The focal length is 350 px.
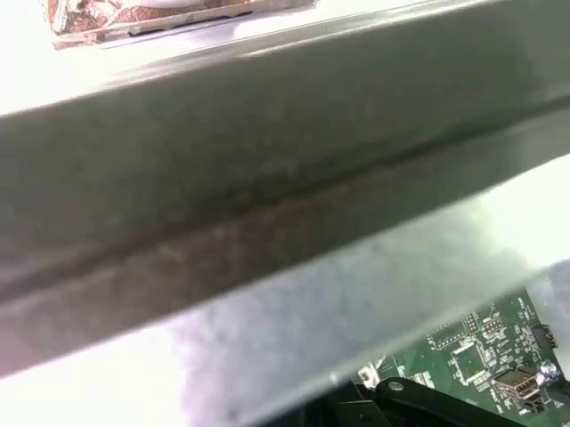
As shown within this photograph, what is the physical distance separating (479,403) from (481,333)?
0.035 m

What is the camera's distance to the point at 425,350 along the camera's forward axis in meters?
0.179

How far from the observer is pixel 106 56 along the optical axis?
0.192m

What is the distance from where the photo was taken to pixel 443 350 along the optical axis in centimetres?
18.2

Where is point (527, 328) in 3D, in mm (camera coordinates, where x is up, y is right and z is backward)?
(-61, 136, -194)

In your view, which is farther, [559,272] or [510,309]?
[559,272]

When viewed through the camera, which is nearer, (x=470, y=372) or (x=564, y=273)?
(x=470, y=372)

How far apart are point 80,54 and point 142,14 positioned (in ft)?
0.133

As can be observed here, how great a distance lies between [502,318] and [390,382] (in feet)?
0.394

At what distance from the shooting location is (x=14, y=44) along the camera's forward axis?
7.25 inches

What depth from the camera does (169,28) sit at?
0.198 meters

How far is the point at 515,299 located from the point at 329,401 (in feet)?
0.495

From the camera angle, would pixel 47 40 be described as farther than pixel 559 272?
No

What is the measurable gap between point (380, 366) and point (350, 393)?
7.7cm

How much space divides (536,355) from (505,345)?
0.020 m

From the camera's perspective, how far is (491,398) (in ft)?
0.599

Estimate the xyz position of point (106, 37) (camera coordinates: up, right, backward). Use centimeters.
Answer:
(9.9, -9.7, -19.1)

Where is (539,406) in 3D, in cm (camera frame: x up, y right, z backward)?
(-9.6, 13.1, -17.9)

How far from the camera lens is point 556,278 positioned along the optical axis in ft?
0.718

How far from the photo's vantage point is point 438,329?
0.600ft

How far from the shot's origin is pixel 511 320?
0.632 ft
